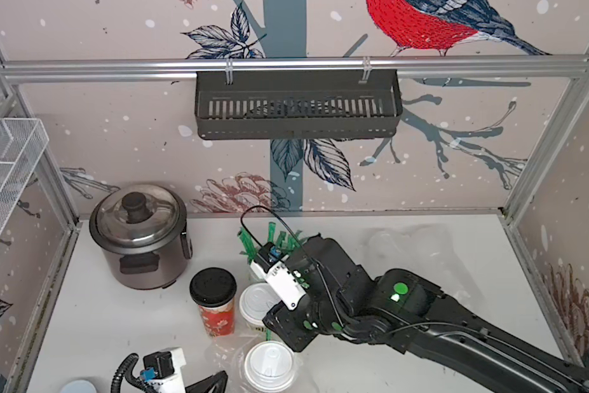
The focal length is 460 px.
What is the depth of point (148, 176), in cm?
119.7
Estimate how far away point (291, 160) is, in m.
1.164
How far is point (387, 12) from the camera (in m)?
0.898
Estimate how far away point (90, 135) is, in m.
1.099
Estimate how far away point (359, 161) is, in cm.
116.7
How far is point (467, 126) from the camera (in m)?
1.089
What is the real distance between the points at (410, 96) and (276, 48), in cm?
31.8
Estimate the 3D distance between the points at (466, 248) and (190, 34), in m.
0.813
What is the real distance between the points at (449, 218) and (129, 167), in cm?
85.8
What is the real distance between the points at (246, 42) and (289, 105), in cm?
18.0
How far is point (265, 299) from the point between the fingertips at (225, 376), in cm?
18.5
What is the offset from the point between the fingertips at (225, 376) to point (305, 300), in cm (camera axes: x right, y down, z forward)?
11.6, -12.5, -8.7
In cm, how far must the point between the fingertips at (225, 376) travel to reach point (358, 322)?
28.4
